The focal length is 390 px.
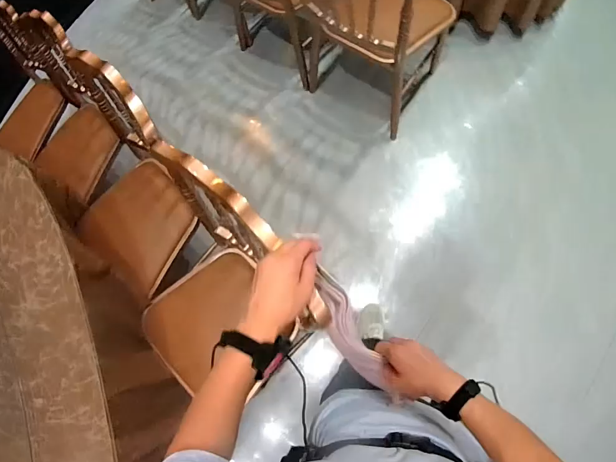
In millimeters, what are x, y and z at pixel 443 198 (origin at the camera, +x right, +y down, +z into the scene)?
(536, -133, 1462)

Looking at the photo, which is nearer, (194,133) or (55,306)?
(55,306)

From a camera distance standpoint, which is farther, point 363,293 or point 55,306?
point 363,293

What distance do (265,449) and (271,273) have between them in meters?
1.142

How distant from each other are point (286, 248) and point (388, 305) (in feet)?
3.417

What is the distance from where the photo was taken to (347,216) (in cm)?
148.1

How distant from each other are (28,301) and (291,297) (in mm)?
726

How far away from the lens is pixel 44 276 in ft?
2.444

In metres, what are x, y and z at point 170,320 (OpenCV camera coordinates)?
(-0.385, 0.242, 0.999)

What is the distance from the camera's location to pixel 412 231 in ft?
4.774

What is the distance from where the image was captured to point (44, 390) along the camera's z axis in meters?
0.686

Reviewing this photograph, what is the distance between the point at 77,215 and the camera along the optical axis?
1.154 metres

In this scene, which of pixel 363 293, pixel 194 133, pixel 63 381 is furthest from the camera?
pixel 194 133

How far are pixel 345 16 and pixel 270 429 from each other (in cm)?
145.9

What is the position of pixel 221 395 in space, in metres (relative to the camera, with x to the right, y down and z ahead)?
(-0.096, 0.176, 0.381)

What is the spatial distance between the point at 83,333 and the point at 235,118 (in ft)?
3.674

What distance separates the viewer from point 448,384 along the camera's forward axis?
45.9cm

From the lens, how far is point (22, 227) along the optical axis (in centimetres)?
79.2

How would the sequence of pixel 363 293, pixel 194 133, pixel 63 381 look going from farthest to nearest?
pixel 194 133 → pixel 363 293 → pixel 63 381

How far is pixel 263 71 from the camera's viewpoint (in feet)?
5.294

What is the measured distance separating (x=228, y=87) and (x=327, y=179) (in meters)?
0.615

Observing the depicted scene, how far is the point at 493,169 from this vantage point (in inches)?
56.72
